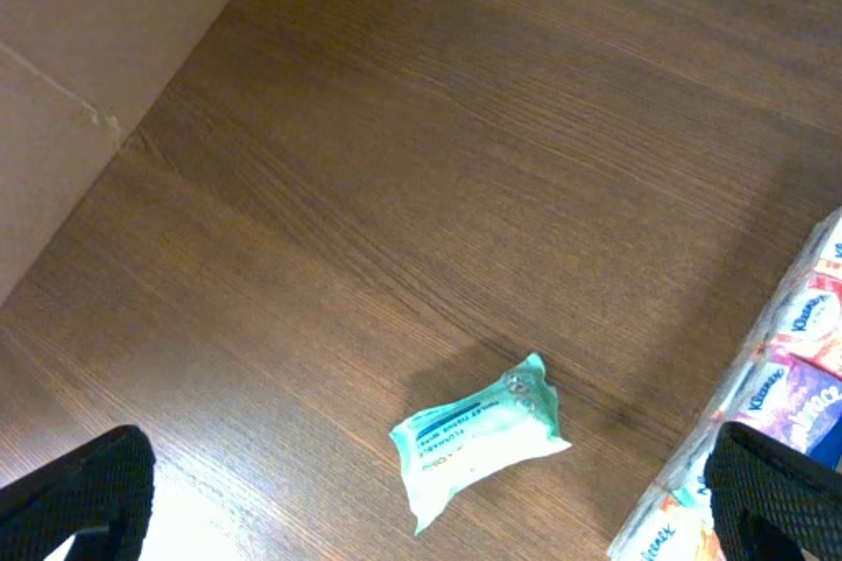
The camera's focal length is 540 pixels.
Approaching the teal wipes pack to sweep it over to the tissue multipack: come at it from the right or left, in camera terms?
left
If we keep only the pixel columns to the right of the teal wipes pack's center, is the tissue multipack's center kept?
yes
